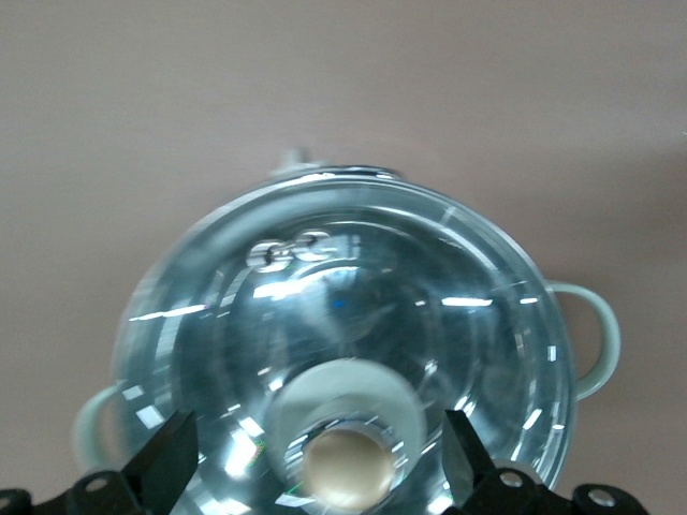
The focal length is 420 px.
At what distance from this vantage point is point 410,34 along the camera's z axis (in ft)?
1.061

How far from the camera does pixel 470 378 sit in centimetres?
28.7

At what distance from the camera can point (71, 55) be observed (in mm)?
320

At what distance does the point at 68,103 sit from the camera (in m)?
0.325

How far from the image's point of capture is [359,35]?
1.059ft

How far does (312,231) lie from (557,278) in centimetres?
23.1

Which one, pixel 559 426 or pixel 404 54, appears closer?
pixel 559 426

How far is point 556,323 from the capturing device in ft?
0.816

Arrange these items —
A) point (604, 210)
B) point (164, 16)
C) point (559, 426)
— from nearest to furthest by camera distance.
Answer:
1. point (559, 426)
2. point (164, 16)
3. point (604, 210)

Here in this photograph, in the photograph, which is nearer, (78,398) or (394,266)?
(394,266)

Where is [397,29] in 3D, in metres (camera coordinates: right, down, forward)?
(0.040, -0.182, 0.323)

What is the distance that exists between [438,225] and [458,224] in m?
0.012

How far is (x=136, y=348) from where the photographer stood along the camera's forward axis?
0.222m

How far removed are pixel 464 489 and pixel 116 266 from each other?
32.1cm

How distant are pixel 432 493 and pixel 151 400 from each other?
0.535ft

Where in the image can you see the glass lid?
(344,322)

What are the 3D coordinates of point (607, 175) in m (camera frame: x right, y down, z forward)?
(0.214, -0.071, 0.339)

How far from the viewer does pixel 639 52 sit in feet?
1.073
